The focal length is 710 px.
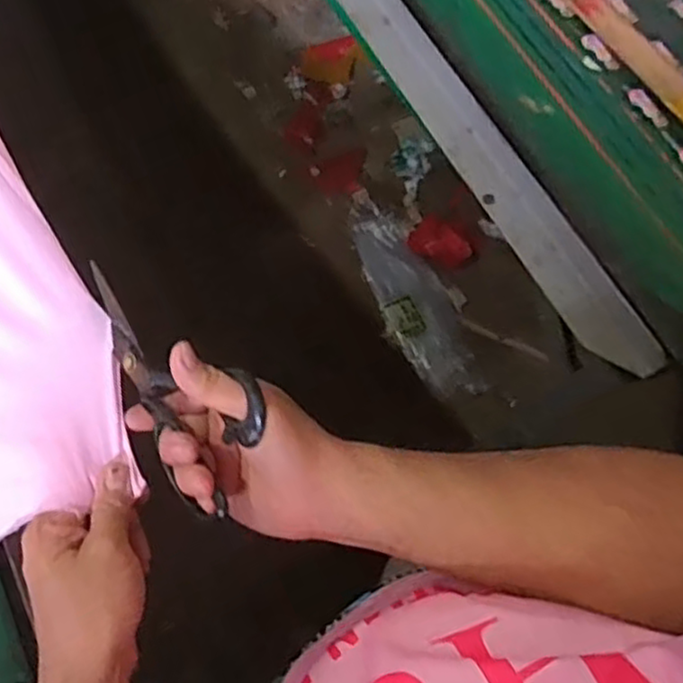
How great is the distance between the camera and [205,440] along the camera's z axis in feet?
1.580

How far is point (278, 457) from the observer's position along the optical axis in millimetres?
438

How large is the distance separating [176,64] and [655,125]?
1.295 m

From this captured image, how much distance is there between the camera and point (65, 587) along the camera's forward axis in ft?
1.350

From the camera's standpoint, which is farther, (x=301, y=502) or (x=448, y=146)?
(x=448, y=146)

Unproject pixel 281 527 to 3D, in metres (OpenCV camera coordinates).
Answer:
(-0.041, 0.119, 0.459)

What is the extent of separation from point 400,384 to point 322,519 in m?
0.927

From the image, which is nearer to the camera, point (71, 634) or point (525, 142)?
point (71, 634)

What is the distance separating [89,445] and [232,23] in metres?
1.520

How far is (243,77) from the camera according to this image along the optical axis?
5.503 ft

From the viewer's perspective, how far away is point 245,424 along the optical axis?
433 millimetres

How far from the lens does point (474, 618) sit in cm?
40.4

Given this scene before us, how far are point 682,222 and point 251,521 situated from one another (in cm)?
48.3

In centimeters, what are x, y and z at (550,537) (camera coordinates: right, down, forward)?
(11.3, 10.8, 41.6)

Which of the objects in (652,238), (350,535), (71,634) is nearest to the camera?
(71,634)

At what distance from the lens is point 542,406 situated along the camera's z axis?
146.4cm

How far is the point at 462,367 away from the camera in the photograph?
1.546 metres

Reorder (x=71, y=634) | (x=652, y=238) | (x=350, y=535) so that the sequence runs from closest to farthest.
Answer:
(x=71, y=634), (x=350, y=535), (x=652, y=238)

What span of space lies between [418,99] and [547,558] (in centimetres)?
48.7

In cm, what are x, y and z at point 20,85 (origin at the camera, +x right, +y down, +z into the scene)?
(-80.7, -64.1, 165.9)

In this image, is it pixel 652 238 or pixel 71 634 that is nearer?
pixel 71 634

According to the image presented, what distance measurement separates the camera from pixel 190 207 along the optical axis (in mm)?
1350

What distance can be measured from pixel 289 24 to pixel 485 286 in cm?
85.3
